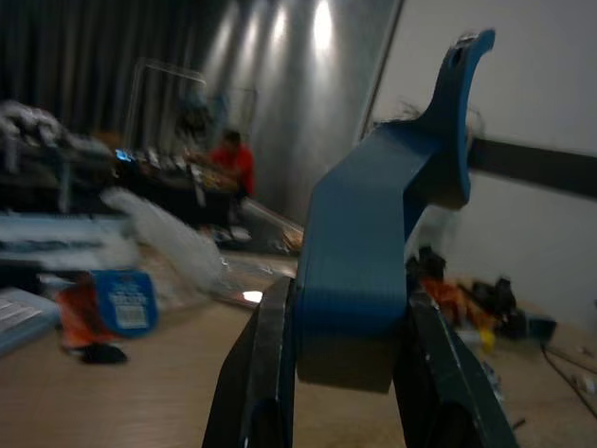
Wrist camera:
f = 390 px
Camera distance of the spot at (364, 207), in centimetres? approximately 11.1 centimetres
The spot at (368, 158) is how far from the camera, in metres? approximately 0.128 metres
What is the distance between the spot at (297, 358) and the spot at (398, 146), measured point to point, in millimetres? approximately 77 millimetres
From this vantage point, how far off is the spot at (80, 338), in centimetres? approximately 35.6 centimetres
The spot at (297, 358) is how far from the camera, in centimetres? approximately 9.3 centimetres
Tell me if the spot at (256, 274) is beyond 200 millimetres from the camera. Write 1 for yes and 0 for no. 1
